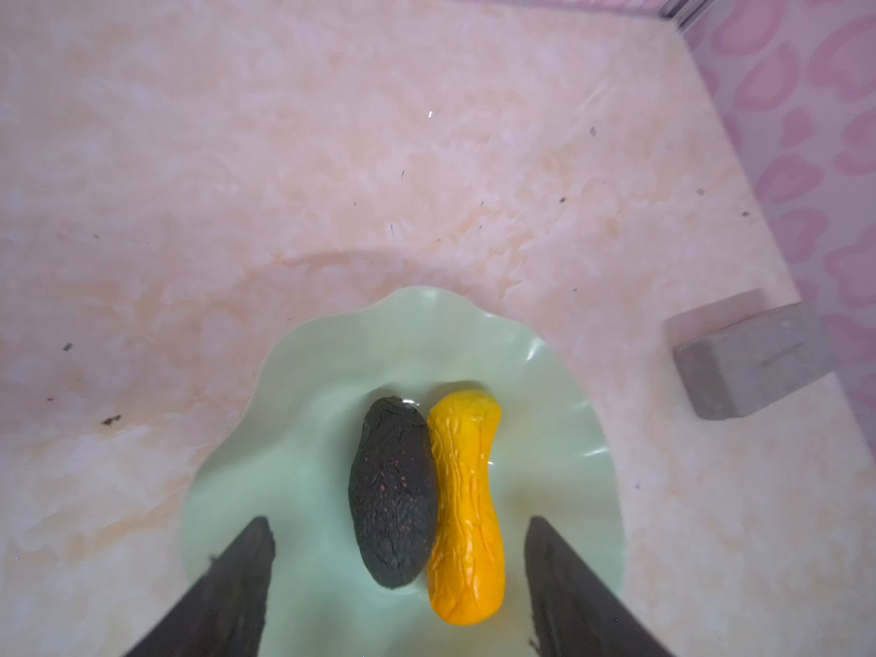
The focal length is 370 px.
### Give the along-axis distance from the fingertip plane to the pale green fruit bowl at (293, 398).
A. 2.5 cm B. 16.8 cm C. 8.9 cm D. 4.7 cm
C

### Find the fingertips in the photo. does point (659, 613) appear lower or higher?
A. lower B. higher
A

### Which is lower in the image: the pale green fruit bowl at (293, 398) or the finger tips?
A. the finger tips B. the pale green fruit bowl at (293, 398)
A

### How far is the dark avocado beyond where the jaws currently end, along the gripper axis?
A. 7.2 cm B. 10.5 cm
A

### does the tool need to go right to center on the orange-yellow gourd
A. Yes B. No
A

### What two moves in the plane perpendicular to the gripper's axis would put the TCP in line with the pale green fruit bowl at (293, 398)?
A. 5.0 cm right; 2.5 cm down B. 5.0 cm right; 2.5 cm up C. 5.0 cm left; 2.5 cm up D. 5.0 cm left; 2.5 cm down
D

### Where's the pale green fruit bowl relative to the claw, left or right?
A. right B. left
B

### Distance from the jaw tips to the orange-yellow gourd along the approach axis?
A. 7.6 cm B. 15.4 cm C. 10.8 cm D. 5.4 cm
A

